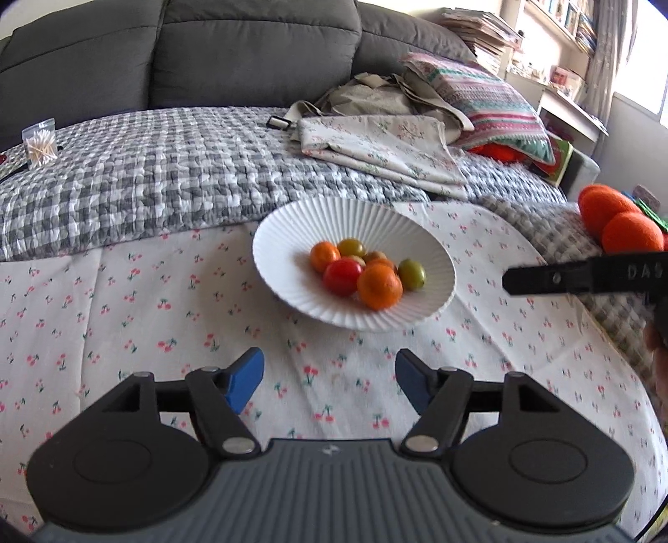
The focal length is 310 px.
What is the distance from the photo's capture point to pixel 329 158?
448 millimetres

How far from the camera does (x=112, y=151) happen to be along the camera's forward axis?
1.225ft

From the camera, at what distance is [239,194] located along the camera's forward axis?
14.89 inches

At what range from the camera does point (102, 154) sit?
0.362m

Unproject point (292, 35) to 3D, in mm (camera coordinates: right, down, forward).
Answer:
(-102, -680, 660)

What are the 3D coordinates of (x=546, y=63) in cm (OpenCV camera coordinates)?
(137.4, -137.6, 123.0)

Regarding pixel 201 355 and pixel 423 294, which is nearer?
pixel 201 355

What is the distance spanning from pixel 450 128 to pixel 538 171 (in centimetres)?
38.4

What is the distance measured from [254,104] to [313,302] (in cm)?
68.6

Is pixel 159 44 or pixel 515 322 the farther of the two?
pixel 159 44

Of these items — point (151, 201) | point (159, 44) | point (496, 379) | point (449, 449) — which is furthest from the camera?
point (159, 44)

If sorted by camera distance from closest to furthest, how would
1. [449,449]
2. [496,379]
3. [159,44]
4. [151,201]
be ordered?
1. [449,449]
2. [496,379]
3. [151,201]
4. [159,44]

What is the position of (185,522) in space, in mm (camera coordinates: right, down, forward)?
(-24, 41, 36)

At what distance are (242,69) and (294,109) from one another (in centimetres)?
19.8

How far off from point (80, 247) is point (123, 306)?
127 mm

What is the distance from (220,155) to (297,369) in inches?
12.78

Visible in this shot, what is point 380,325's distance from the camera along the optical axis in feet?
0.821

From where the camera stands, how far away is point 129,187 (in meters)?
0.325

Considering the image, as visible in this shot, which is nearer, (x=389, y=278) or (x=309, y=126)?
(x=389, y=278)

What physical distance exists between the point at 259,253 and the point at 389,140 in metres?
0.421

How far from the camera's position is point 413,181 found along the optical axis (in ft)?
1.585

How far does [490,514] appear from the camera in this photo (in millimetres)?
38

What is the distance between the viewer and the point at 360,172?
0.468 meters
